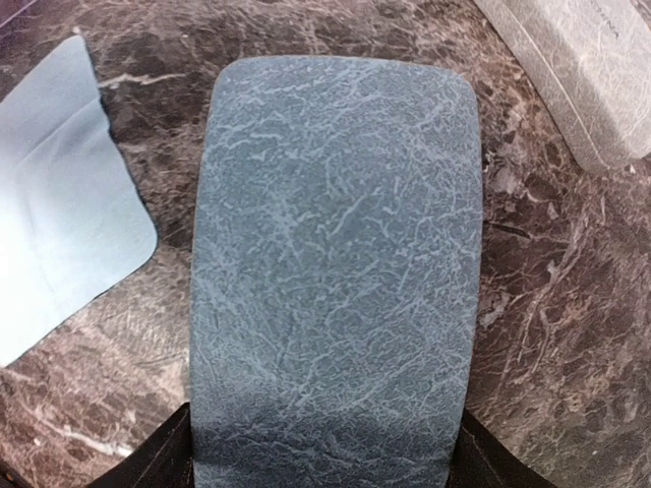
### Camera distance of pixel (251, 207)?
72 mm

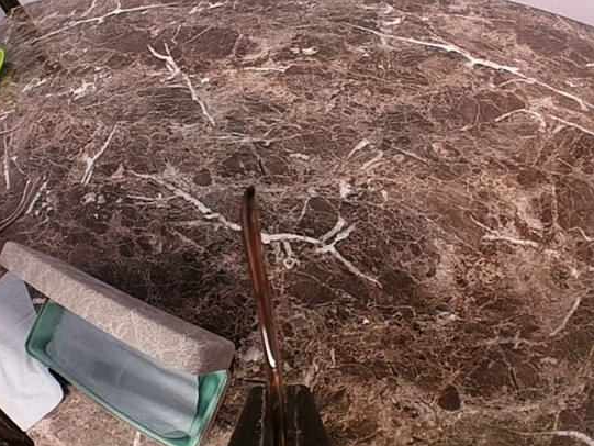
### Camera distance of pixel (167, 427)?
214 mm

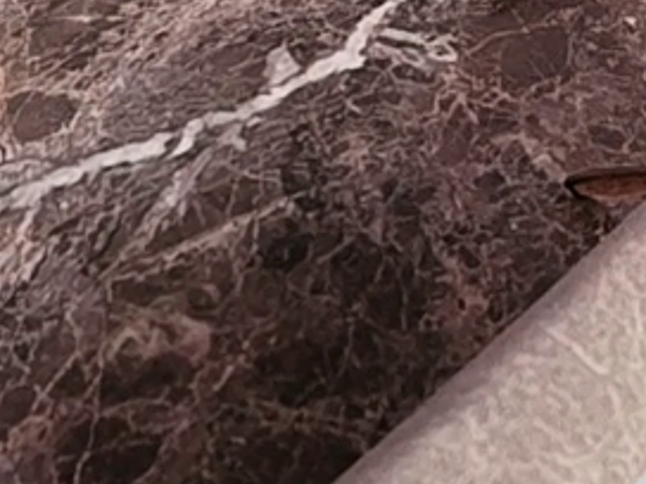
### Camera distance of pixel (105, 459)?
143 mm

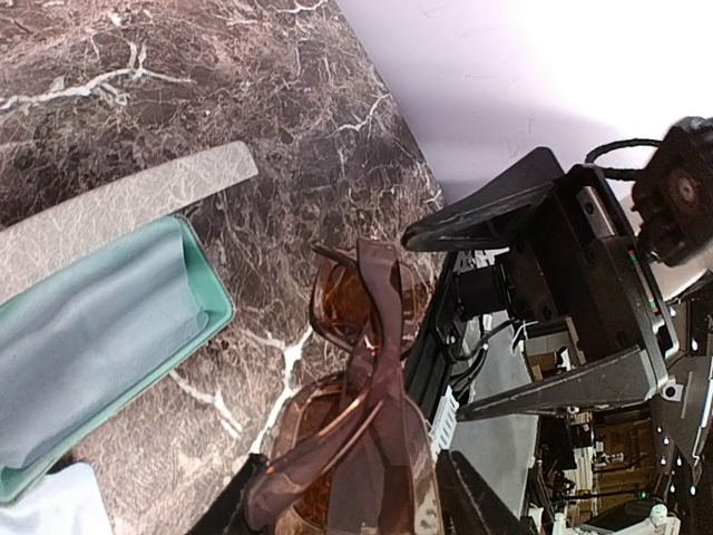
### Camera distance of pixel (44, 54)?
146 mm

